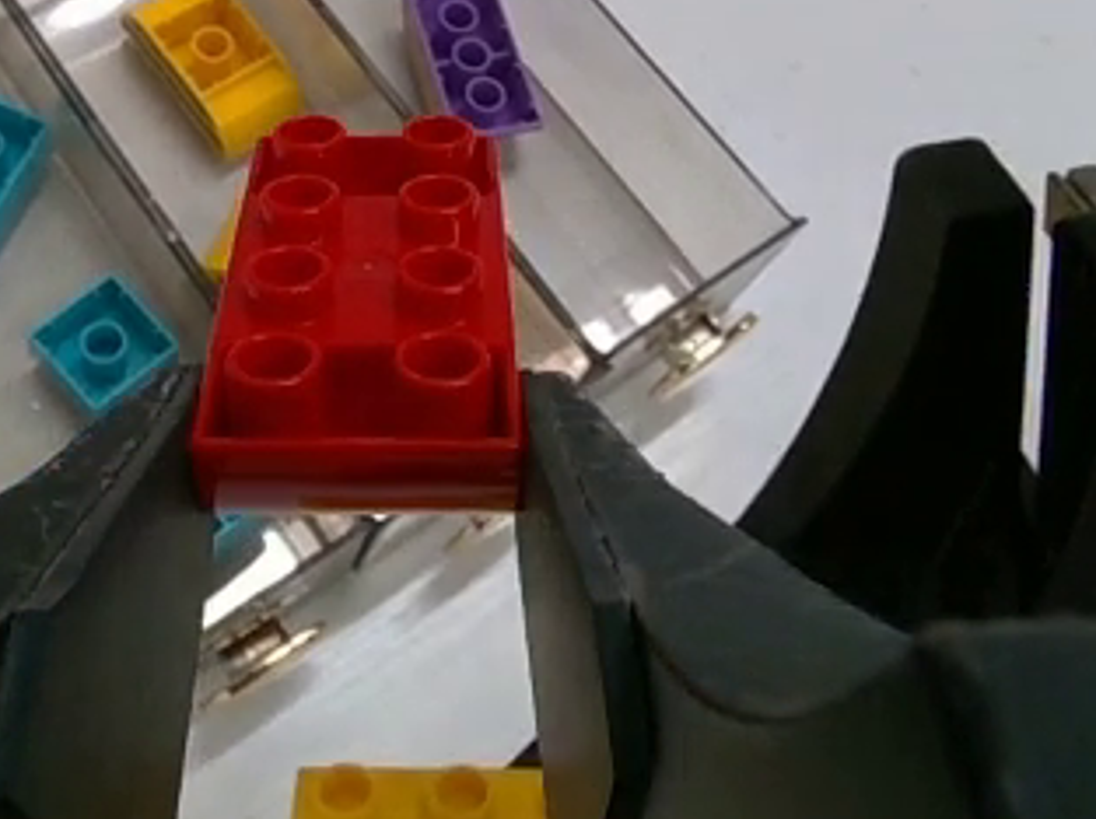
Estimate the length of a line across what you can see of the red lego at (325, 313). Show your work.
Real size ≈ 3.1 cm
Endpoints: (215, 313), (512, 313)
Size in the image = 512 - 215 = 297 px
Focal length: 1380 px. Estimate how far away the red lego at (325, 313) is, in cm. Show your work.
Depth = focal length · real size / size in the image = 1380 · 3.1 / 297 = 14.4 cm
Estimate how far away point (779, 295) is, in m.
0.466
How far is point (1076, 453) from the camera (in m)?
0.161
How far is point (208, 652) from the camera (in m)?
0.354
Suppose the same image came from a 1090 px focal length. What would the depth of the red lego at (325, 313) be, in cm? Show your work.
Depth = focal length · real size / size in the image = 1090 · 3.1 / 297 = 11.4 cm
